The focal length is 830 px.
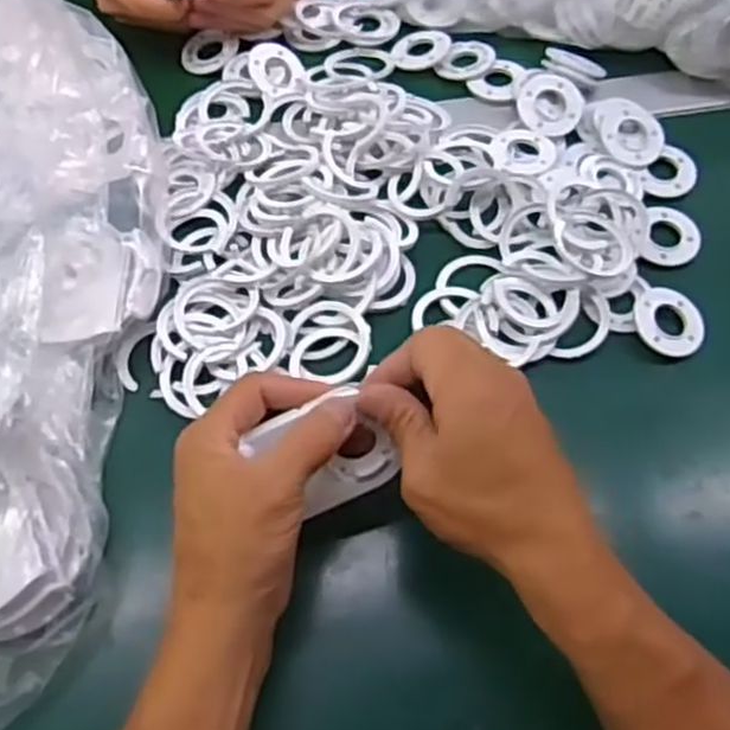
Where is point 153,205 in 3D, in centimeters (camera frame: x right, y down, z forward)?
(-13.5, -10.2, 53.0)

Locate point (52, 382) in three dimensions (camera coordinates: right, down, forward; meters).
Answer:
(-0.166, 0.009, 0.445)

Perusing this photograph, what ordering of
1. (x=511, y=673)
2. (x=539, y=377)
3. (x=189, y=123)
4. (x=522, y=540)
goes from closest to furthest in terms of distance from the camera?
1. (x=522, y=540)
2. (x=511, y=673)
3. (x=539, y=377)
4. (x=189, y=123)

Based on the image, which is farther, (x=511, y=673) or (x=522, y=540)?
(x=511, y=673)

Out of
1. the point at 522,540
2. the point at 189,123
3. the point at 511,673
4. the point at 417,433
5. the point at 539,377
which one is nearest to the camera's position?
the point at 522,540

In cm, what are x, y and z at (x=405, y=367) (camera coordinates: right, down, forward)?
(1.9, 0.1, 39.1)

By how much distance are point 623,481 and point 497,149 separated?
0.23m

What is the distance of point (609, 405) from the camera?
488 millimetres

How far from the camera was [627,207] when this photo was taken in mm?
520

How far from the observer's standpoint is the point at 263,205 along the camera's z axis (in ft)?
1.74

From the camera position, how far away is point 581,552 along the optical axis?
34.1cm

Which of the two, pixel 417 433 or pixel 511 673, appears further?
pixel 511 673

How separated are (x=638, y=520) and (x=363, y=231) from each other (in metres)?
0.23

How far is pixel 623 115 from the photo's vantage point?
0.56 metres

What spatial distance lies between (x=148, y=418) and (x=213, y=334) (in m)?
0.06

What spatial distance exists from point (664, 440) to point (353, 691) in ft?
0.73

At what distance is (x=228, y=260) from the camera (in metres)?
0.52

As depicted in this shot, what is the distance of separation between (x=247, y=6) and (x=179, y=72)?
0.250 feet

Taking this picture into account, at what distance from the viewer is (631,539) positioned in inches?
18.32

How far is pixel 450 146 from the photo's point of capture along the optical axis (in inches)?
22.28

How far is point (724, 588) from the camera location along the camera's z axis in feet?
1.44

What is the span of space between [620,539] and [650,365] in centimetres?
10.4

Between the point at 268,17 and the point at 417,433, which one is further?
the point at 268,17
